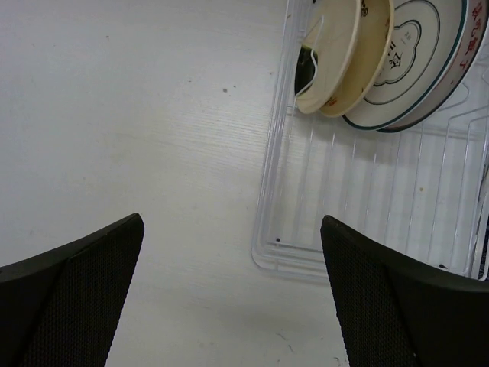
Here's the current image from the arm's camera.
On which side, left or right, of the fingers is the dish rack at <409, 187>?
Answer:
right
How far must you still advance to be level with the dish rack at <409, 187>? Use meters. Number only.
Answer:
0.189
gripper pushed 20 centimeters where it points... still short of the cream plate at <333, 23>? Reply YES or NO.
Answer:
YES
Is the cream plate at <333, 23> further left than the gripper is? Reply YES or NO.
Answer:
NO
